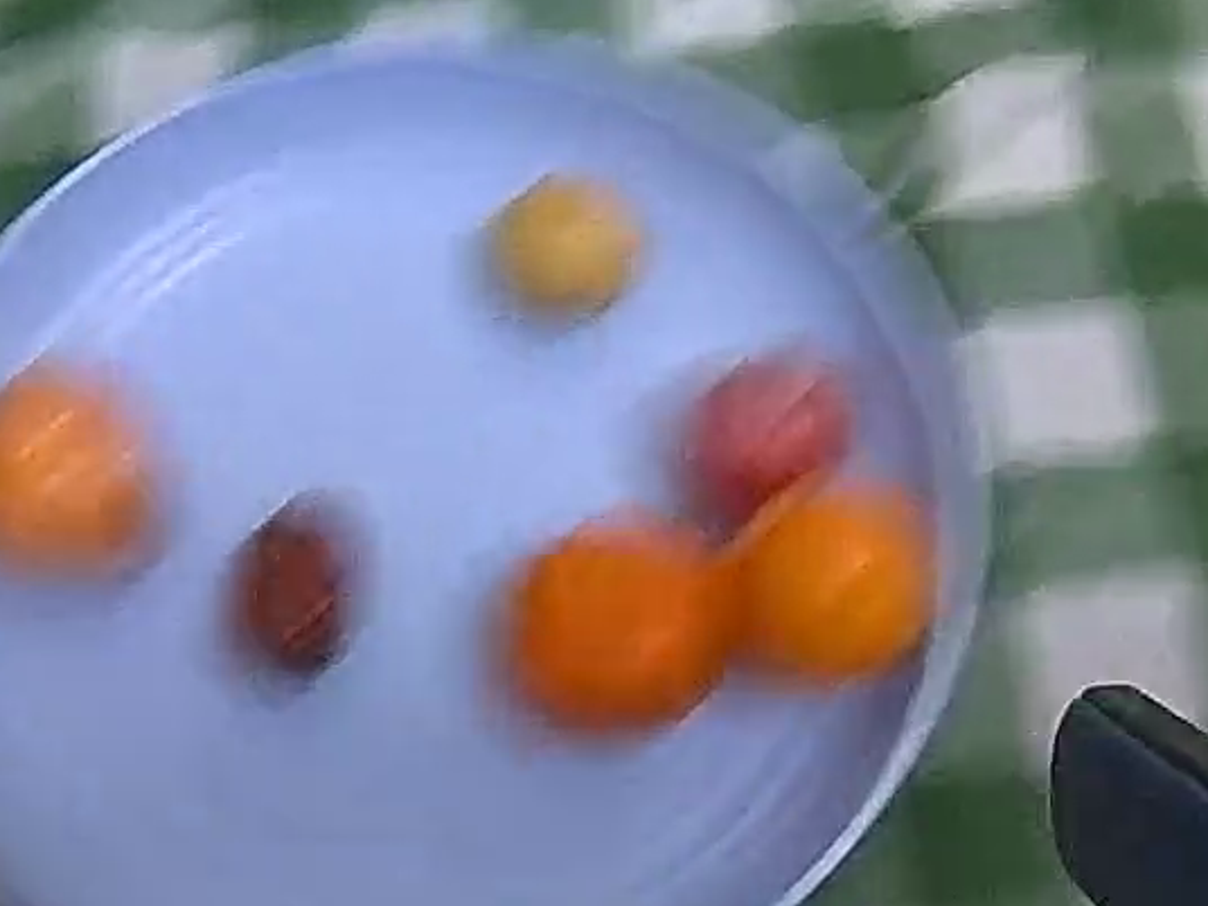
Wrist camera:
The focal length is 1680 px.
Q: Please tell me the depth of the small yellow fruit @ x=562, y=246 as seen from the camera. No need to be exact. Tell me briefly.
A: Close to 32 cm.
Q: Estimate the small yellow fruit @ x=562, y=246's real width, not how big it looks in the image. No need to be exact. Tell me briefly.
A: About 3 cm, judging by the image.
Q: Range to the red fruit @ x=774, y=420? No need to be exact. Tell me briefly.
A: I'd say 29 cm.
